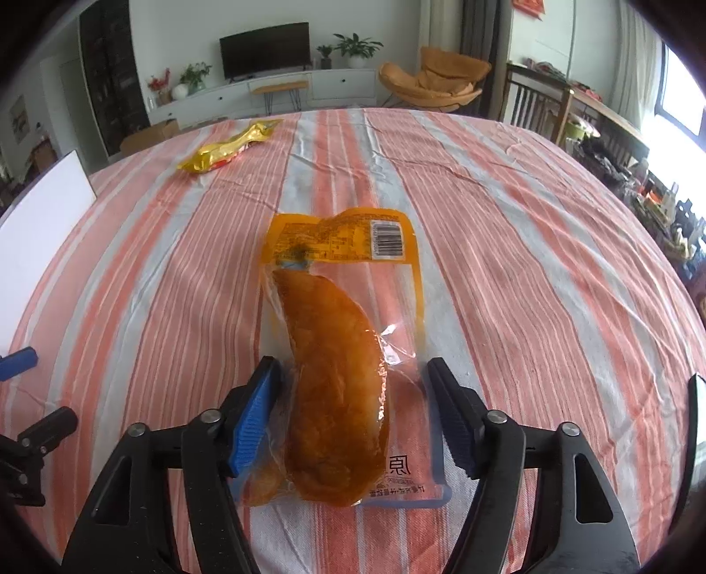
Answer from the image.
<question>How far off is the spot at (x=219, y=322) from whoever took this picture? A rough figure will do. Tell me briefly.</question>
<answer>Somewhere near 0.14 meters.</answer>
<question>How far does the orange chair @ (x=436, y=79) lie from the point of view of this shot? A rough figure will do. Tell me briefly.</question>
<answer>1.52 meters from the camera.</answer>
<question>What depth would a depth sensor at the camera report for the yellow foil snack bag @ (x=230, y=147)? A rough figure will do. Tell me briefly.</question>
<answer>It's about 0.27 meters away.</answer>
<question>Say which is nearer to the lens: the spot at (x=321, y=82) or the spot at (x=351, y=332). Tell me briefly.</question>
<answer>The spot at (x=351, y=332) is nearer the lens.</answer>
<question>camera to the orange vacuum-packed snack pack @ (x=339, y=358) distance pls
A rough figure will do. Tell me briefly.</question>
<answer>It's 0.09 meters away.</answer>
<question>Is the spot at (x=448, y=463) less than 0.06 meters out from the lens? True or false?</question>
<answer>False.</answer>
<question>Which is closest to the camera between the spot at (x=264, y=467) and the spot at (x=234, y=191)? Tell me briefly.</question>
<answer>It looks like the spot at (x=264, y=467) is nearer.</answer>
